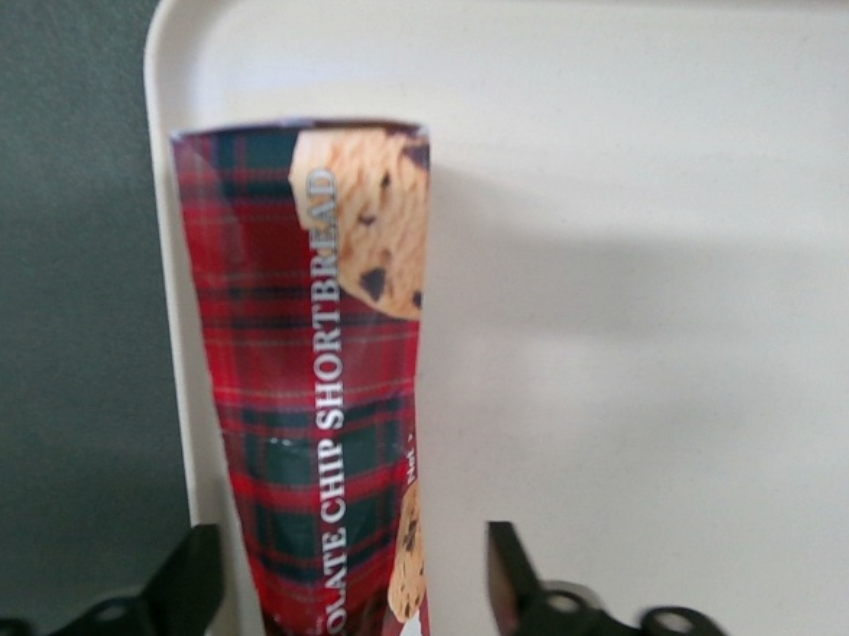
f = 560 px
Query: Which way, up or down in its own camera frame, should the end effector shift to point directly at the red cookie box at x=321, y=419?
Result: Up.
